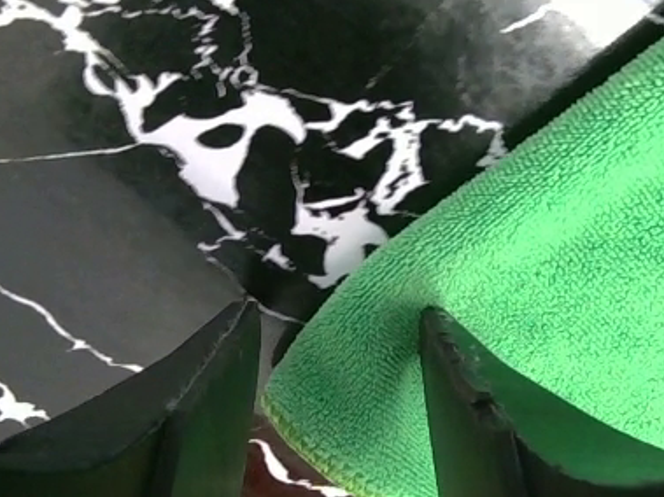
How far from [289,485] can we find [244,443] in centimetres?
5.0

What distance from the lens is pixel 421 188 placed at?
140 mm

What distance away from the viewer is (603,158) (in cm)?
12.7

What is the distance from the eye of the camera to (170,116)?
0.451 feet

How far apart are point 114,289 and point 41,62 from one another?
0.052 metres

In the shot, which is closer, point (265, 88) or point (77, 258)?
point (265, 88)

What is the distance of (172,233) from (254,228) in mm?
18

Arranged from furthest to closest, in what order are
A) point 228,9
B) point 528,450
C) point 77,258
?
point 77,258, point 228,9, point 528,450

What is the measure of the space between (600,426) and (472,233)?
0.197ft

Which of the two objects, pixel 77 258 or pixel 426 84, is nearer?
pixel 426 84

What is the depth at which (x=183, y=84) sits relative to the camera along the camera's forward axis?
134mm

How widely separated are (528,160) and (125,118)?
8.1cm

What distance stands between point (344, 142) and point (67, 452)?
0.280 feet

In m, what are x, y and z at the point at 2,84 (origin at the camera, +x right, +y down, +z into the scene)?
(-0.066, -0.033, 0.137)

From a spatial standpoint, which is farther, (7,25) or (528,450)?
(7,25)

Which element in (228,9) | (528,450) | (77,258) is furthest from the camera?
(77,258)

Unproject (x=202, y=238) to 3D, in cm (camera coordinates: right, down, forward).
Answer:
(-2.8, -0.2, 14.9)

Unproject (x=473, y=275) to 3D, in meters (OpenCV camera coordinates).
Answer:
(0.030, 0.006, 0.142)

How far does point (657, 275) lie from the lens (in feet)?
0.458

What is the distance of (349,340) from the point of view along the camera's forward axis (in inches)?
5.84

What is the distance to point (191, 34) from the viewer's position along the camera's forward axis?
130 millimetres

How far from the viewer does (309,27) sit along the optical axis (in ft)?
0.418

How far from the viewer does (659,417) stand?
156 millimetres
